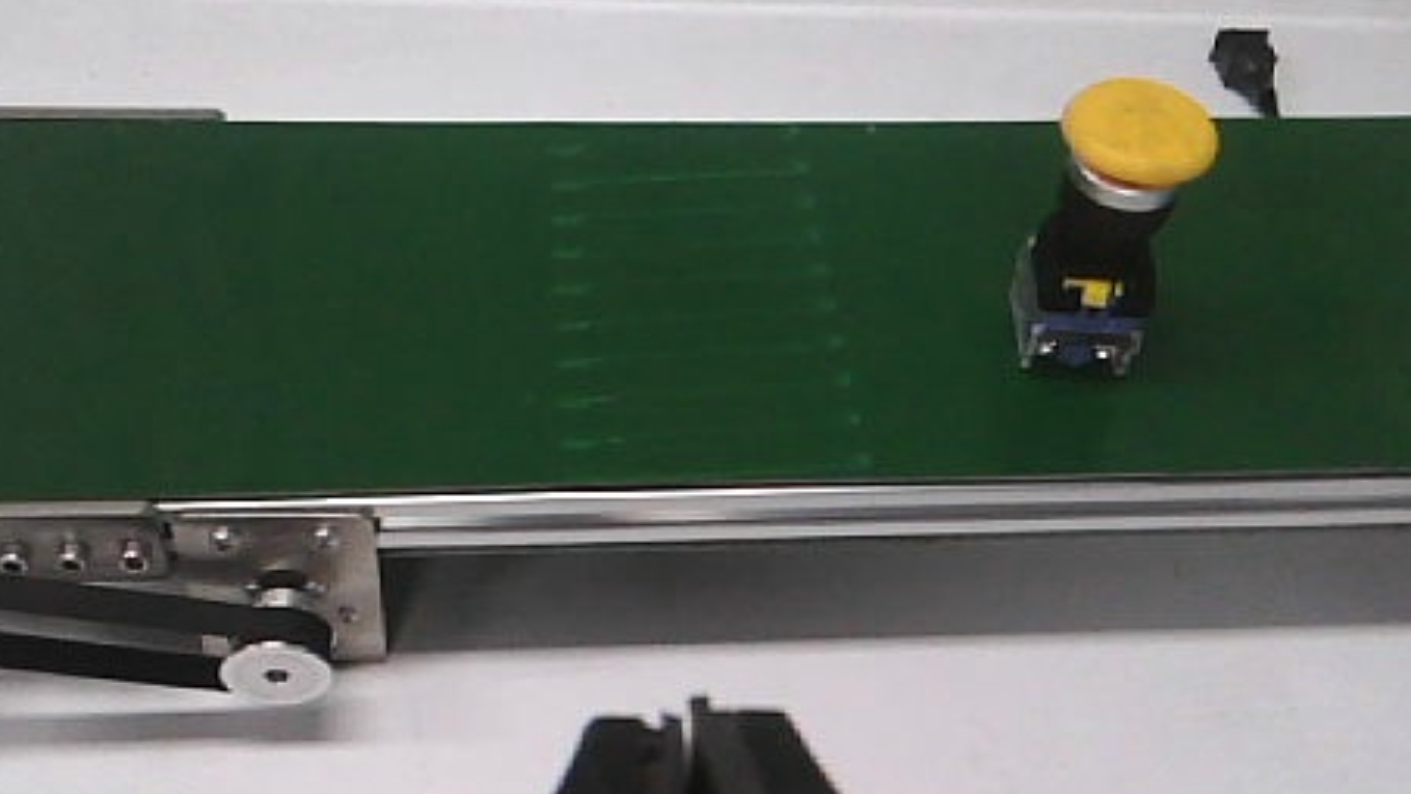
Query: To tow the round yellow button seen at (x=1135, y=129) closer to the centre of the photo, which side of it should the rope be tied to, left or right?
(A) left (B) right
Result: A
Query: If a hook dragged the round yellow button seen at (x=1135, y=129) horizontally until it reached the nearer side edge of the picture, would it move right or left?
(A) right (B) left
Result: A
